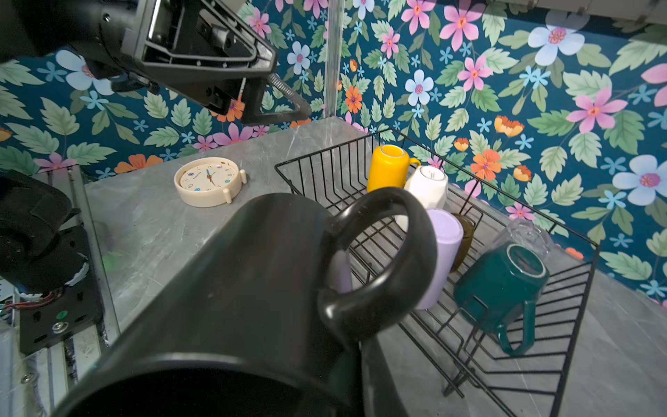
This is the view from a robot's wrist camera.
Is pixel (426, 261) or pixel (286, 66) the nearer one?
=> pixel (426, 261)
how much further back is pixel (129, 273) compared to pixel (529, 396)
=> roughly 0.059 m
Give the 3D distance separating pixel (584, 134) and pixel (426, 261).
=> roughly 0.610 m
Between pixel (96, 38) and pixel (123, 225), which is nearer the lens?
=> pixel (96, 38)
